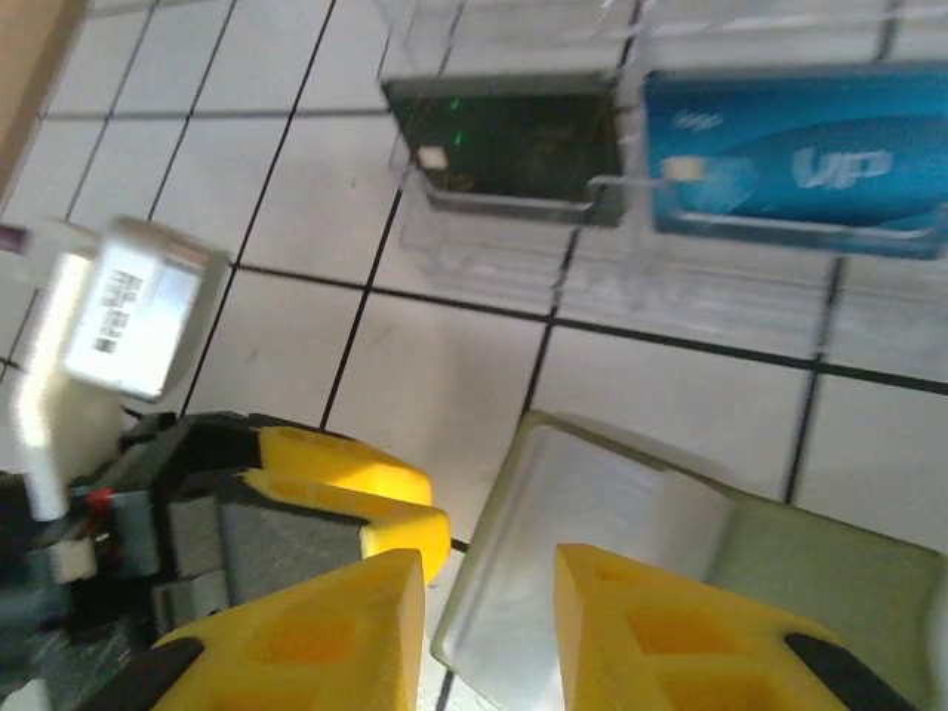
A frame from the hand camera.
If the blue card located at (793, 169) and the dark card located at (511, 141) traded places, would the blue card located at (793, 169) then be on the right or left of the dark card located at (511, 141) in the photo?

left

Suppose the blue card located at (793, 169) was accidentally set down in the dark card located at (511, 141)'s spot. To return it, should it go left or right in this view?

right

